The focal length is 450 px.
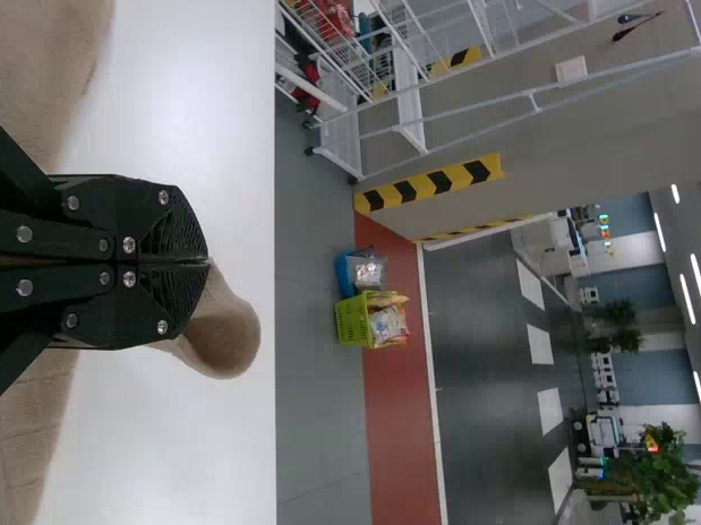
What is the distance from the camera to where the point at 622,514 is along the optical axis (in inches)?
310.02

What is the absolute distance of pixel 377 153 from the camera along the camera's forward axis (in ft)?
7.972

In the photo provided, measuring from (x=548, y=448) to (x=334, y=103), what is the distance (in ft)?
18.632

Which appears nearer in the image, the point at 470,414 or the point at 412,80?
the point at 412,80

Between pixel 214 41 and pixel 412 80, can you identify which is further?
pixel 412 80

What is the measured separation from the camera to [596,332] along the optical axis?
40.640ft

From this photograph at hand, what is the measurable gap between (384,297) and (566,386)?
7706mm

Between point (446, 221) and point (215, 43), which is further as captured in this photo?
point (446, 221)

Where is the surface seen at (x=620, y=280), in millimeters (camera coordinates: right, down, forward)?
(7492, 490, 12225)

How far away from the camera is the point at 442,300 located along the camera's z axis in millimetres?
3391

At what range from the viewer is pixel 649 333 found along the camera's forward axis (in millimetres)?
11713

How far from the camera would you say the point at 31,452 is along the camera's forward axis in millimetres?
297

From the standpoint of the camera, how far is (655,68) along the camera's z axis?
1.638 meters

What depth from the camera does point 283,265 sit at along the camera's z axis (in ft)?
6.030

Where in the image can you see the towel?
[227,325]

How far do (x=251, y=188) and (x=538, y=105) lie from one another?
1892 mm

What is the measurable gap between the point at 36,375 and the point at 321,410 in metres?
1.661

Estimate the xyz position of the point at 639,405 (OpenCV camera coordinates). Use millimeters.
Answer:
(7888, 3929, 11996)
